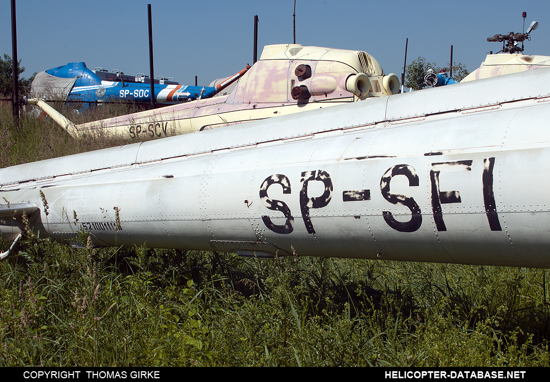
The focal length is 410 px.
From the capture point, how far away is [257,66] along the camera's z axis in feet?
27.1

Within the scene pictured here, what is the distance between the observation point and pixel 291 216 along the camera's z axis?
354cm

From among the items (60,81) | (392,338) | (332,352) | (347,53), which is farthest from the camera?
(60,81)

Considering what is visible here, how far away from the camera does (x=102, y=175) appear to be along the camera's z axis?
5.05 metres

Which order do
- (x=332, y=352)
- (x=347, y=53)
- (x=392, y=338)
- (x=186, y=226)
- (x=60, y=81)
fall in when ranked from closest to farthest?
(x=332, y=352)
(x=392, y=338)
(x=186, y=226)
(x=347, y=53)
(x=60, y=81)

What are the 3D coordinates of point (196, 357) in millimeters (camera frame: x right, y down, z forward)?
(-591, 1256, 3102)

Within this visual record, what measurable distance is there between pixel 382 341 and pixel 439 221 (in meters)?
1.09

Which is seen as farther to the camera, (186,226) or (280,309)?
(186,226)

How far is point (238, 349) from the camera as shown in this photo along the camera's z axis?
3012 millimetres

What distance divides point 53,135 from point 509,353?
32.0 feet

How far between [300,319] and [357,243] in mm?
811

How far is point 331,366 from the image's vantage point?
271 centimetres

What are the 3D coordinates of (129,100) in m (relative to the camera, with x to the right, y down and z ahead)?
(-6.70, -4.19, 18.91)

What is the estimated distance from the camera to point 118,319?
3.12 meters

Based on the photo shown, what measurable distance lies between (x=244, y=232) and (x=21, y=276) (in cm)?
272

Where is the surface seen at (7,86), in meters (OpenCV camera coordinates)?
(-14.07, -5.52, 21.59)

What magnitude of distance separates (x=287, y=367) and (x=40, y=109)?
11.7m

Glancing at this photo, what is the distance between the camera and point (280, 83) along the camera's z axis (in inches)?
306

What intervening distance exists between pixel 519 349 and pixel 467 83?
225 cm

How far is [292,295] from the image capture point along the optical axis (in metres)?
3.50

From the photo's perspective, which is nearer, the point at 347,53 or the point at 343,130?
the point at 343,130

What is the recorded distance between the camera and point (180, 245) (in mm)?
4305

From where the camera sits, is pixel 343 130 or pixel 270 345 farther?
pixel 343 130
